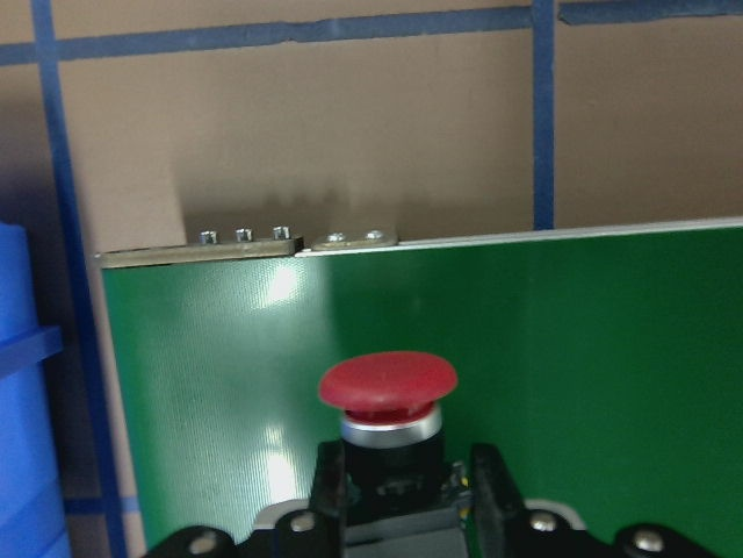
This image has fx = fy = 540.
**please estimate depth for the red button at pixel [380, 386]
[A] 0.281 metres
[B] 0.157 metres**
[B] 0.157 metres

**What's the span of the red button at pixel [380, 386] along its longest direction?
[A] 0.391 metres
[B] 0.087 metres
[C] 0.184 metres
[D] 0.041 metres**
[D] 0.041 metres

